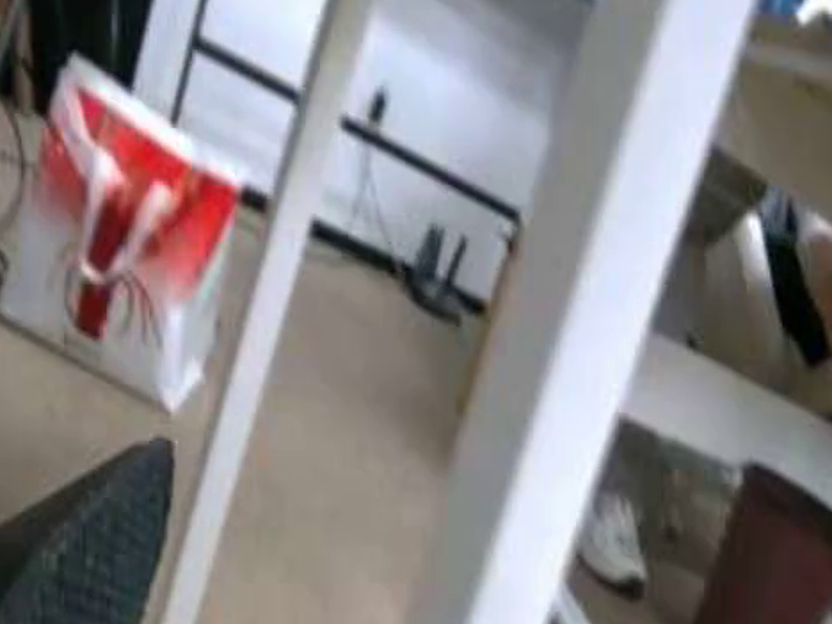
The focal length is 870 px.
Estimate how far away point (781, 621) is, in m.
1.501
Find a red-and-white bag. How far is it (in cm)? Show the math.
Position in the image: (120, 255)
Edge pixels: (25, 207), (224, 261)
Size in pixels = sqrt((224 - 25)^2 + (261 - 207)^2) = 206 px
Actual size ≈ 30.2 cm
Depth = focal length * actual size / size in pixels = 870 * 30.2 / 206 = 127.5 cm
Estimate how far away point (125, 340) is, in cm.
134.9
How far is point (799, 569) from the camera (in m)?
1.483
